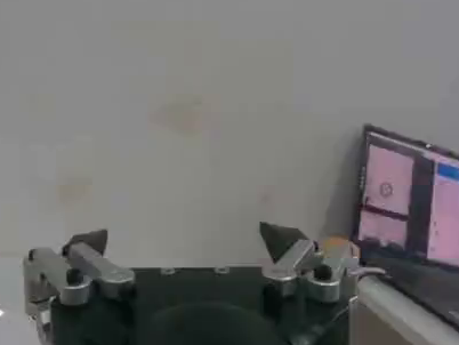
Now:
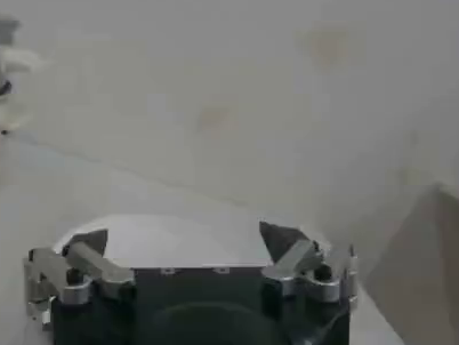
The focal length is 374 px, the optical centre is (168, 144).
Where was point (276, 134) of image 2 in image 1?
[139, 202]
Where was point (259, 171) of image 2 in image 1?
[125, 240]
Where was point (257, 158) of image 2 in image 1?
[122, 226]
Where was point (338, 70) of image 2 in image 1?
[192, 139]
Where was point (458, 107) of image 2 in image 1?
[298, 169]
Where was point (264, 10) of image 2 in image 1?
[118, 84]
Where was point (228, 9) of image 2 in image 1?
[83, 83]
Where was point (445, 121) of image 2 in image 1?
[290, 181]
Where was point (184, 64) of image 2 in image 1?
[40, 137]
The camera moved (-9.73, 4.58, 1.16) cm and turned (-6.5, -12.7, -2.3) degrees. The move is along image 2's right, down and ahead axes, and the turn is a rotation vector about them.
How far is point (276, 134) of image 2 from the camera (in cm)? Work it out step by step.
Match in image 1: (139, 202)
Lens distortion: small
Corrected for the turn = (139, 202) rotated by (6.5, 12.7, 2.3) degrees = (221, 160)
Disparity in x = 221 - 276 = -55 px
Pixels from centre = 221 - 168 = 53 px
Depth = (focal length × move right - pixels from centre × move ahead) / disparity = (374 × (-9.73) - 53 × 1.16) / (-55) = (-3639.02 - 61.48) / (-55) = -3700.5 / (-55) = 67.3 cm
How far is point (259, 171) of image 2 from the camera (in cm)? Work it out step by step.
Match in image 1: (125, 240)
Lens distortion: small
Corrected for the turn = (125, 240) rotated by (6.5, 12.7, 2.3) degrees = (205, 195)
Disparity in x = 205 - 259 = -54 px
Pixels from centre = 205 - 168 = 37 px
Depth = (focal length × move right - pixels from centre × move ahead) / disparity = (374 × (-9.73) - 37 × 1.16) / (-54) = (-3639.02 - 42.92) / (-54) = -3681.94 / (-54) = 68.2 cm
